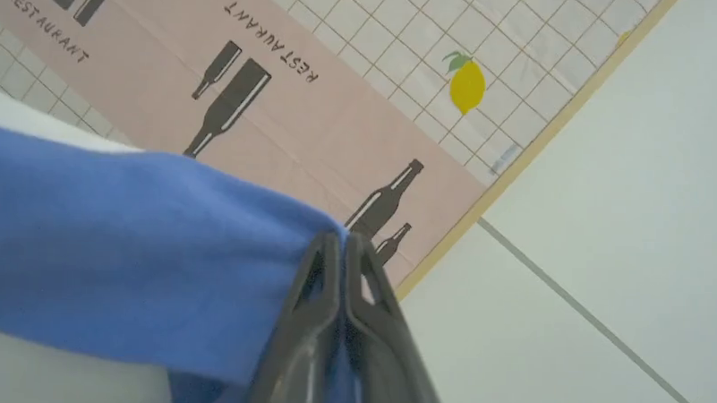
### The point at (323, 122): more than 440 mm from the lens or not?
yes

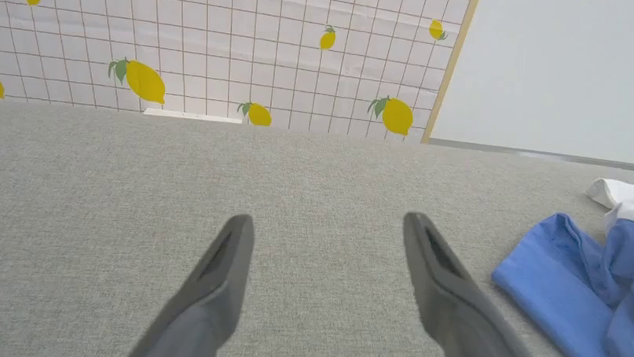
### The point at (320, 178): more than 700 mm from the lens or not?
no

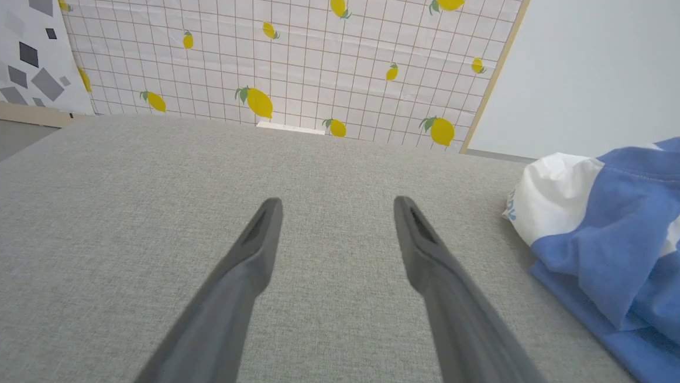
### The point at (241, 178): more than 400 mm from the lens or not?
no

